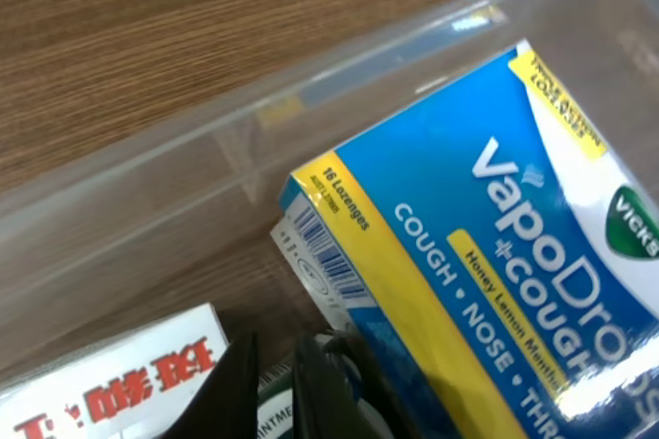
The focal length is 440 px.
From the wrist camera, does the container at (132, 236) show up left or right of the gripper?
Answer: left
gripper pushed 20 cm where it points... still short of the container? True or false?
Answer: false
